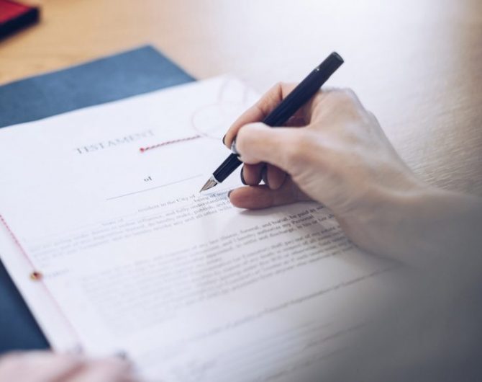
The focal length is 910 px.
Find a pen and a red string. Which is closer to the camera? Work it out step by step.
Pen: pixel (283, 111), depth ≈ 57.4 cm
Red string: pixel (167, 143), depth ≈ 63.4 cm
Comparison: 57.4 < 63.4
Answer: pen
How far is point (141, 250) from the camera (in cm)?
53.4
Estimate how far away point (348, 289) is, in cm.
51.7
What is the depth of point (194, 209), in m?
0.569
